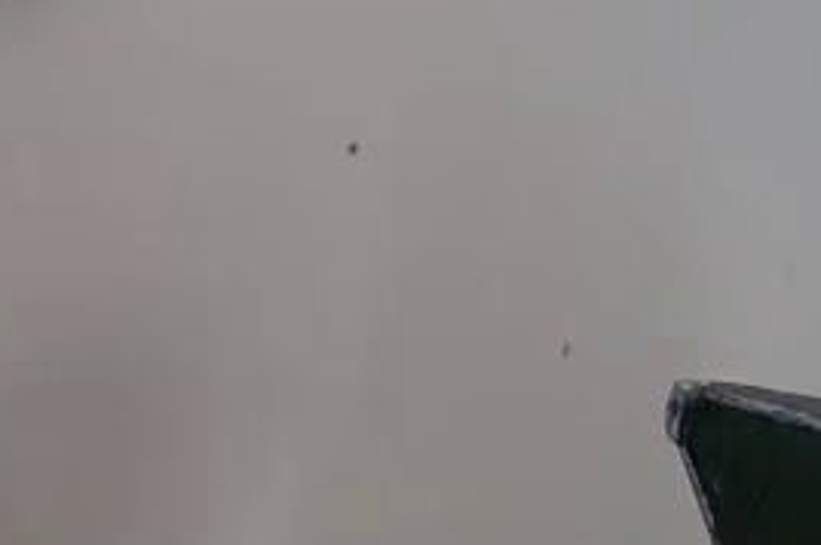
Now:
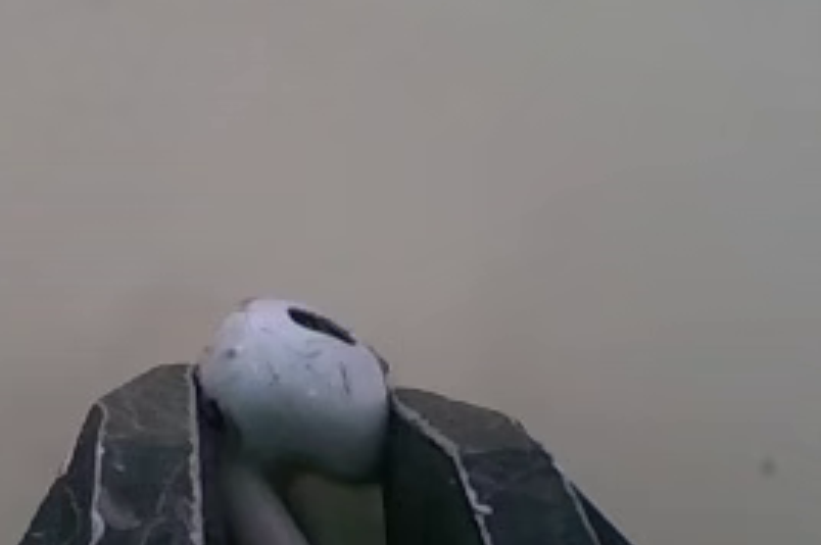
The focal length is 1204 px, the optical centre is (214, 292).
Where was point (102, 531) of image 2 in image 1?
on the gripper
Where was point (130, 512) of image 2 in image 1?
on the gripper
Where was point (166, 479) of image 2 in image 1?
on the gripper
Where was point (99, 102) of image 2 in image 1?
out of view
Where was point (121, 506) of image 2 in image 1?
on the gripper
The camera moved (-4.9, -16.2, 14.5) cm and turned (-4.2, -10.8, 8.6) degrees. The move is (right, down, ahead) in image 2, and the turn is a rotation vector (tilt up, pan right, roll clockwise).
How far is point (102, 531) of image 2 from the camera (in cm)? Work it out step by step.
Same point in image 1: it moves with the camera, so can't triangulate
Depth ≈ 7.2 cm
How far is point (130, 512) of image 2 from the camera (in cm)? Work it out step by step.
Same point in image 1: it moves with the camera, so can't triangulate
Depth ≈ 7.4 cm
